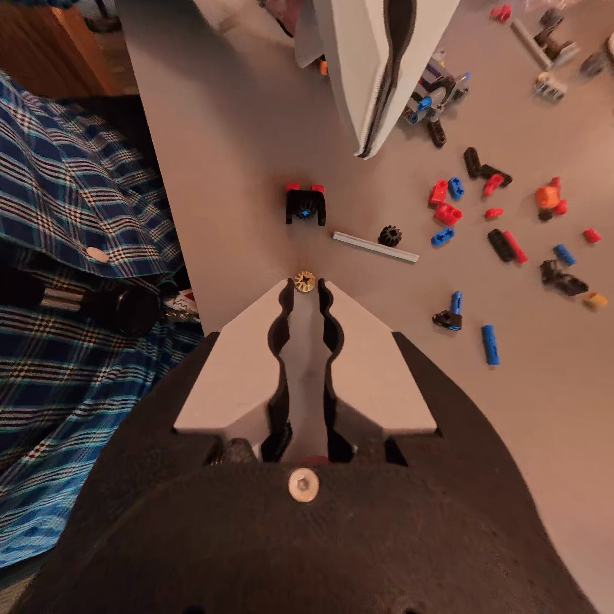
<question>Of the point at (342, 348) and the small black gear at (389, 236), which lies nearer to the camera?</question>
<answer>The point at (342, 348).</answer>
<question>Estimate the distance from the camera to the grey part-built model at (438, 93). I need it in cm.</question>
<answer>17.7 cm.</answer>
<question>Camera distance of the small tan gear at (304, 281)? I need it in cm.</question>
<answer>15.7 cm.</answer>
<question>What's nearer the camera in this picture, the point at (219, 380) or the grey table at (232, 133)?</question>
<answer>The point at (219, 380).</answer>
<question>camera to the point at (34, 268) distance pls
I need it in cm.</question>
<answer>11.6 cm.</answer>
<question>How far is the point at (190, 539) from where the picture was taken? I need it in cm.</question>
<answer>4.3 cm.</answer>
